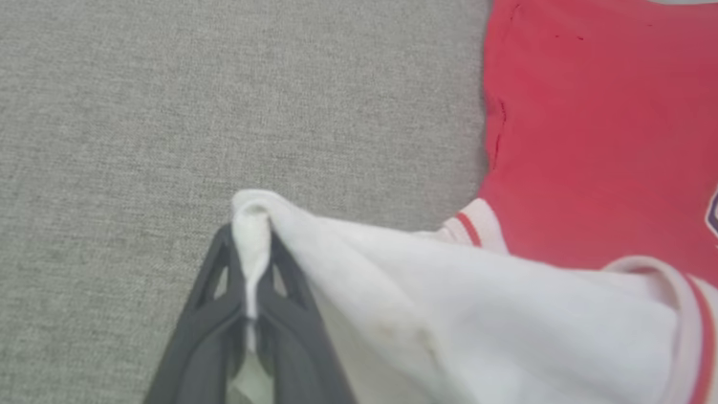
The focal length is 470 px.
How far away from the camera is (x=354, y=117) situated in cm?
20.3

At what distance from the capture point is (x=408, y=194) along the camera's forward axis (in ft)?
0.595

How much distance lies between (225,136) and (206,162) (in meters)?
0.016

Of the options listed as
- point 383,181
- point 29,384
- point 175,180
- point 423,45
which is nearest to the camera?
point 29,384

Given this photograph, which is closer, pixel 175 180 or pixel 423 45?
pixel 175 180

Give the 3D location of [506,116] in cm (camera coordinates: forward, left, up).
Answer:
(21.8, -6.3, 3.8)

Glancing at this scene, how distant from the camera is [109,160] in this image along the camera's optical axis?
15.7 cm

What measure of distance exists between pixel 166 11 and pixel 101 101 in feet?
0.262

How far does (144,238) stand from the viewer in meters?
0.141

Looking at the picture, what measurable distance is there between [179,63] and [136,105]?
35mm

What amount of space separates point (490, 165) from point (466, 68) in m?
0.075

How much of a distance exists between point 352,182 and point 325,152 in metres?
0.017

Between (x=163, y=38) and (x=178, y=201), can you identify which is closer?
(x=178, y=201)

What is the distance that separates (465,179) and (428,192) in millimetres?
19

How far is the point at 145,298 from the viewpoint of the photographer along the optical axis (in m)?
0.130

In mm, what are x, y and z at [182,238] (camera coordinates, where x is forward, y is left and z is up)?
(145, 57, -12)

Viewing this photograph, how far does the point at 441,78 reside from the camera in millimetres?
237

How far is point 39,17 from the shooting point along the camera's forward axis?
0.664 feet

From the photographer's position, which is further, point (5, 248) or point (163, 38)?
point (163, 38)

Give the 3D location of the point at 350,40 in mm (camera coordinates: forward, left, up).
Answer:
(244, 5, 84)

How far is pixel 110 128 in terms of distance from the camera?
6.52 inches

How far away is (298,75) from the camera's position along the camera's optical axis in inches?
8.41

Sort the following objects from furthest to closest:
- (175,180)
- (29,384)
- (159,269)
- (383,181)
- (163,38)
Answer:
(163,38) → (383,181) → (175,180) → (159,269) → (29,384)
